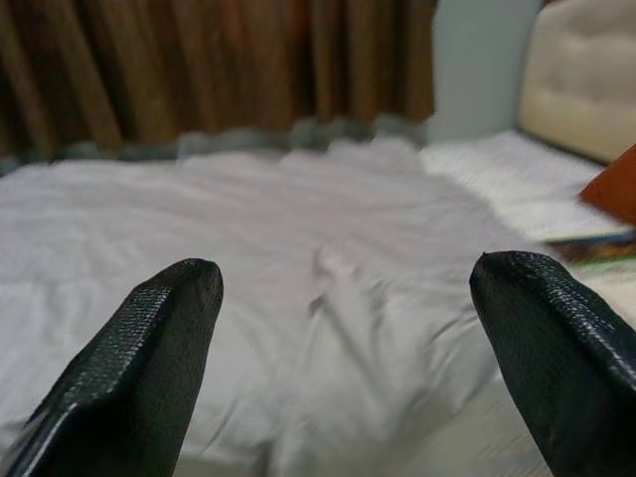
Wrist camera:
**Question:** depth of the point at 353,111
Tell me briefly.
**Answer:** Close to 1202 mm.

**Question:** For this image, determine the depth of the point at 286,414. Tell me briefly.
**Answer:** 468 mm, roughly.

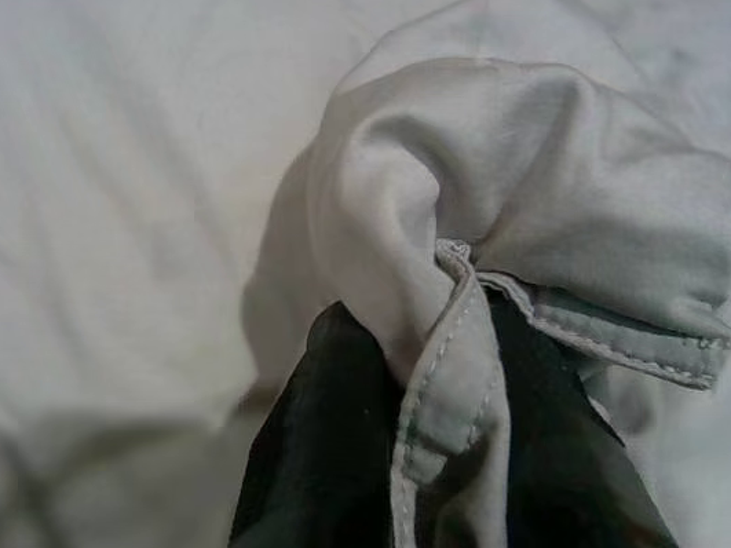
**Question:** depth of the point at 406,518
Tell me briefly.
**Answer:** Close to 62 mm.

**Question:** For this image, determine the depth of the point at 503,227. Tell me briefly.
**Answer:** 83 mm, roughly.

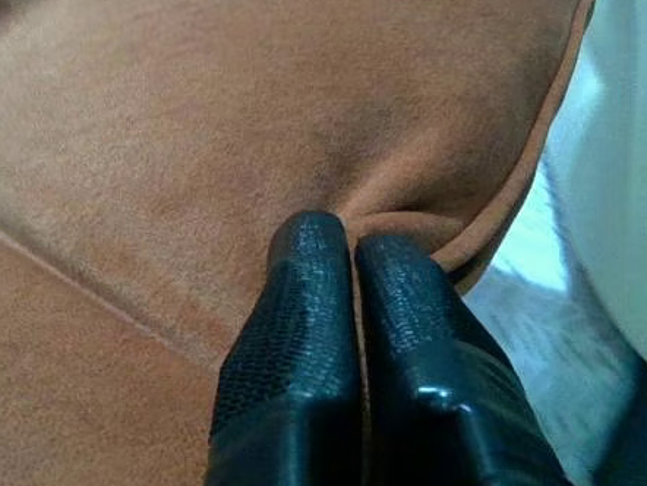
**Question:** depth of the point at 125,70
Tell me briefly.
**Answer:** Close to 128 mm.

**Question:** For this image, determine the depth of the point at 82,73. Tell me briefly.
**Answer:** 132 mm, roughly.

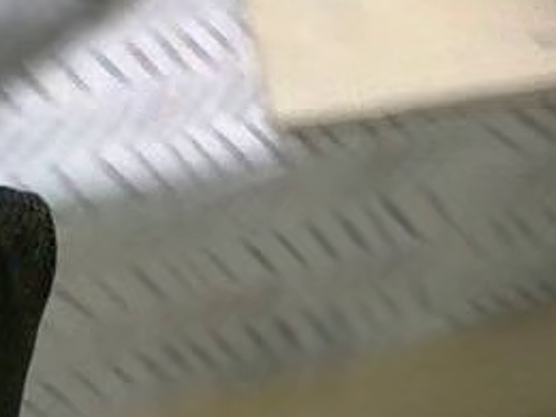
**Question:** depth of the point at 18,330
Tell me briefly.
**Answer:** Close to 93 mm.

**Question:** For this image, determine the depth of the point at 396,86. Tell me briefly.
**Answer:** 435 mm, roughly.

